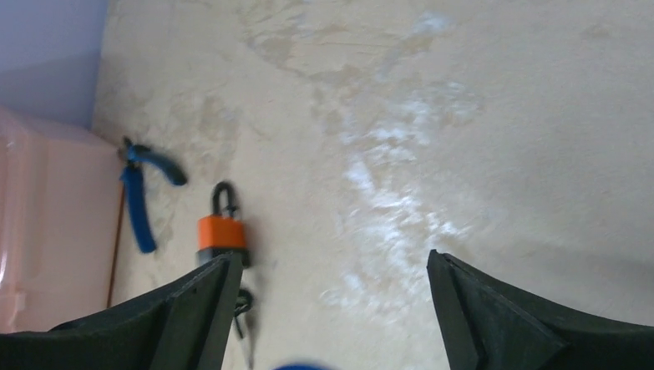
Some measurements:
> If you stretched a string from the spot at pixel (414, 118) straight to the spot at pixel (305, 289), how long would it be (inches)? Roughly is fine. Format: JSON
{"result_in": 6}
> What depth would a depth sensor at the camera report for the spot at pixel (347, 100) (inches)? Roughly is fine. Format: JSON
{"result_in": 10}
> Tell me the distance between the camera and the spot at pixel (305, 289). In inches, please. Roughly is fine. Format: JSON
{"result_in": 11}
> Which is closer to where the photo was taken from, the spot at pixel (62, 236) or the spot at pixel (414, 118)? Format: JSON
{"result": "spot at pixel (414, 118)"}
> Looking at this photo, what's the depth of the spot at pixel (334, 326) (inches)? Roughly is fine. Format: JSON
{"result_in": 10}
